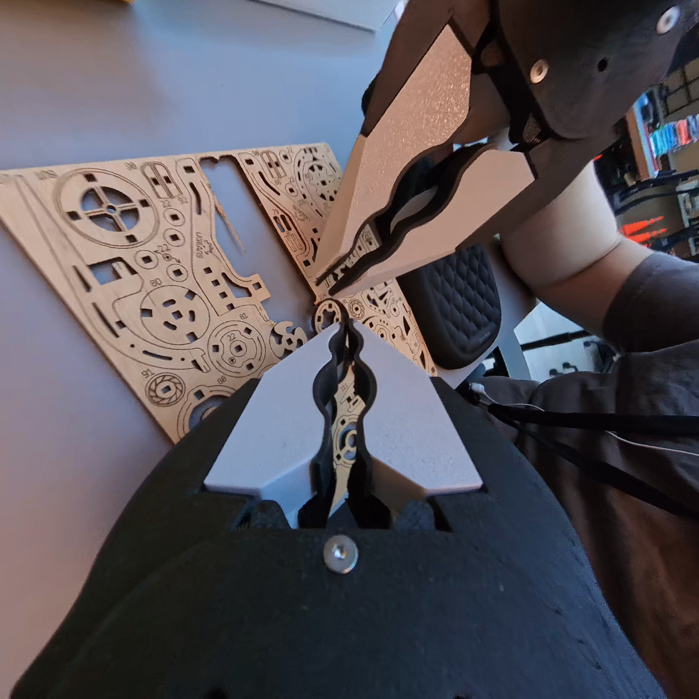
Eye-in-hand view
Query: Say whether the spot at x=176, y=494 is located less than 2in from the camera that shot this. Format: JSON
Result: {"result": false}
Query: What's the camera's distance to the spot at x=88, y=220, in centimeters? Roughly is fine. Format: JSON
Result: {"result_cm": 11}
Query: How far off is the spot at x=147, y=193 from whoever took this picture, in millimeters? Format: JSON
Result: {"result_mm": 120}
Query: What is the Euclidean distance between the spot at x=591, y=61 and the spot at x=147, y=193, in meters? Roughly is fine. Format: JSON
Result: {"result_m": 0.17}
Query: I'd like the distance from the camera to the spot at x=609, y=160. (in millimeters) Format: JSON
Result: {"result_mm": 1696}
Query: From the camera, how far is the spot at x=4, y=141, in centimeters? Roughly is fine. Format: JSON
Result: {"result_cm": 10}
